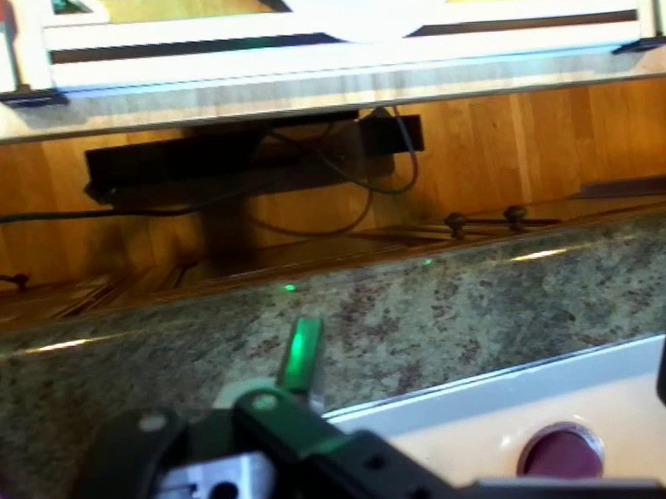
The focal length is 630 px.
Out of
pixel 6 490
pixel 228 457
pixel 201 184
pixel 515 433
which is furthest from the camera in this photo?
pixel 201 184

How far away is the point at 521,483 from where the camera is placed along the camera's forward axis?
9.6cm

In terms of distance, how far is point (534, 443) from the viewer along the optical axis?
691mm

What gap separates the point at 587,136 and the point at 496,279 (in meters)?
1.19

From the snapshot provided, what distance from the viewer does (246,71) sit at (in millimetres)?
451

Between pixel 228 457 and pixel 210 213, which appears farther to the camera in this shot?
pixel 210 213

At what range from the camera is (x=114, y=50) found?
0.42 metres

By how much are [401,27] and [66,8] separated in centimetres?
23.1

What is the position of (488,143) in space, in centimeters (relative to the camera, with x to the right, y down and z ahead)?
(35.5, -24.0, 142.1)

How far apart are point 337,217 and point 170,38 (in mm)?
934

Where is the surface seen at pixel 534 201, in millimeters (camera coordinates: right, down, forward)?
(474, -113, 1451)

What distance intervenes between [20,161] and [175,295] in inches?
38.73

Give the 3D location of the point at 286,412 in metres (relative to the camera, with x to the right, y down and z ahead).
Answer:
(-0.008, 0.029, 0.112)

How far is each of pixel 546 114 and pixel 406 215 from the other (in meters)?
0.42

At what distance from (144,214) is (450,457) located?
2.593 feet

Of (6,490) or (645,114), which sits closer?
(6,490)

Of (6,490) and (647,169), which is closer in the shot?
(6,490)

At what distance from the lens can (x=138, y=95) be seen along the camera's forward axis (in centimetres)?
45.3

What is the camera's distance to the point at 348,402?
16.11 inches

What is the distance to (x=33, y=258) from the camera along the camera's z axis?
1246 mm

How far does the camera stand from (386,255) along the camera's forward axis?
45.0cm

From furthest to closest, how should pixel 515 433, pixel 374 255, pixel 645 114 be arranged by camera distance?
pixel 645 114 > pixel 515 433 > pixel 374 255

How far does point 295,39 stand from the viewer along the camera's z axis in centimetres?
46.1
